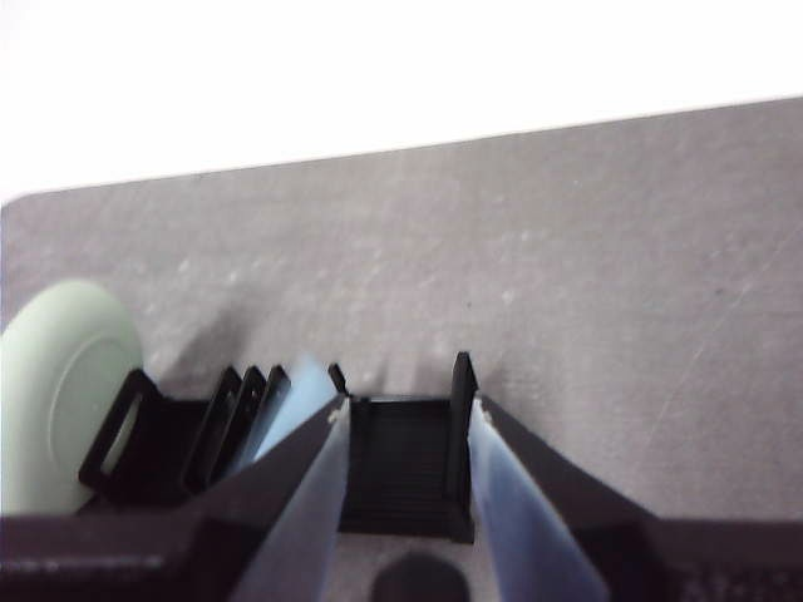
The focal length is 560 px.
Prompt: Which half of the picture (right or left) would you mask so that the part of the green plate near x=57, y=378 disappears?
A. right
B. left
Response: B. left

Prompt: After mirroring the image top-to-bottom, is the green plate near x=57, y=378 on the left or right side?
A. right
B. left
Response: B. left

